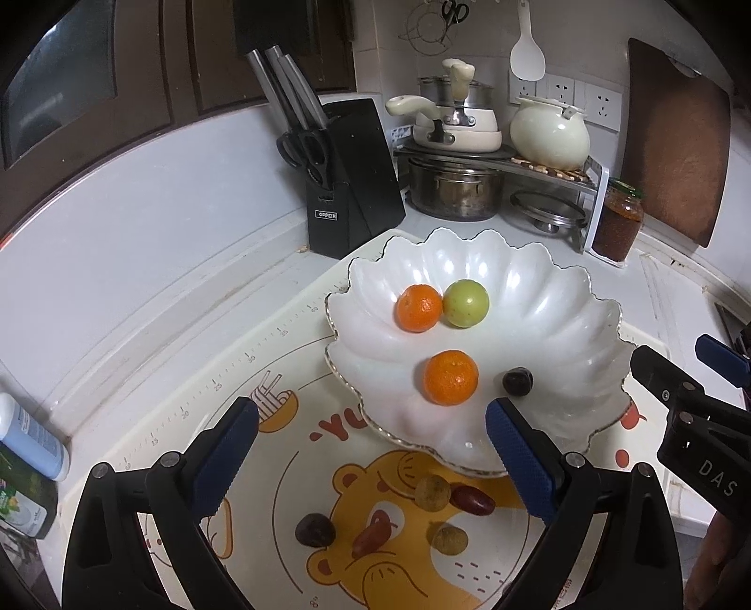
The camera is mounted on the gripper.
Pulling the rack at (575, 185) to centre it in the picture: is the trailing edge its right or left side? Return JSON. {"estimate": "right"}
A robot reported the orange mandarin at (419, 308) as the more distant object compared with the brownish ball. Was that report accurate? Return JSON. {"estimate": "yes"}
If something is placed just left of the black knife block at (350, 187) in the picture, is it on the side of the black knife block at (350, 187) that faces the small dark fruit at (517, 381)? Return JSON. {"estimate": "no"}
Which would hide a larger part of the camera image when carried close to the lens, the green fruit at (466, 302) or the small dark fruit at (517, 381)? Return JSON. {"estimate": "the green fruit"}
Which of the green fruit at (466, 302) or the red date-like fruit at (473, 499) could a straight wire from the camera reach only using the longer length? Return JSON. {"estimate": "the green fruit"}
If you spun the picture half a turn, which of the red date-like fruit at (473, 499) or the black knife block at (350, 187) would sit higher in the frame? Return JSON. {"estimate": "the red date-like fruit"}
